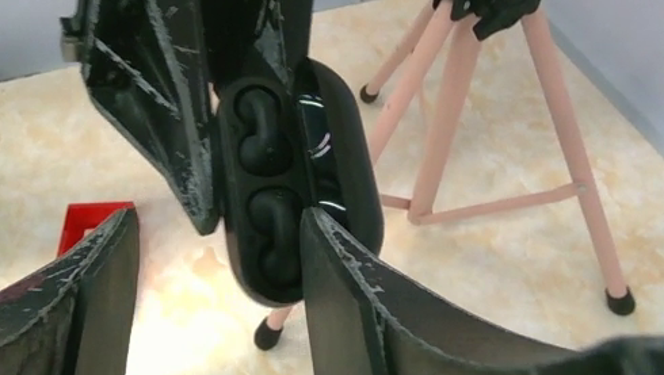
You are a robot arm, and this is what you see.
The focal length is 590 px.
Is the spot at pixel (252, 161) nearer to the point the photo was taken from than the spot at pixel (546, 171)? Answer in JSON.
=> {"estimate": true}
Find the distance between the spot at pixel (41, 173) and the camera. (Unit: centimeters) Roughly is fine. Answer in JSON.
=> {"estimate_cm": 59}
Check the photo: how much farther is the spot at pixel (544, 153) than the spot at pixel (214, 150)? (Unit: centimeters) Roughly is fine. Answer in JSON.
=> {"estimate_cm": 46}
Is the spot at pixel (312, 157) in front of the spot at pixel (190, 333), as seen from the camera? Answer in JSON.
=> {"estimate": true}
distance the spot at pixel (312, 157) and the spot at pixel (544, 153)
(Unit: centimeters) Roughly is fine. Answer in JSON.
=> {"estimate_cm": 52}
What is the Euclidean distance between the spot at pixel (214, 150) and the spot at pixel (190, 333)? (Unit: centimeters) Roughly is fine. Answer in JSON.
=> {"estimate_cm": 36}
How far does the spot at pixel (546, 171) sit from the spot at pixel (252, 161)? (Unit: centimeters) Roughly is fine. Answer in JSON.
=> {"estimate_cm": 51}
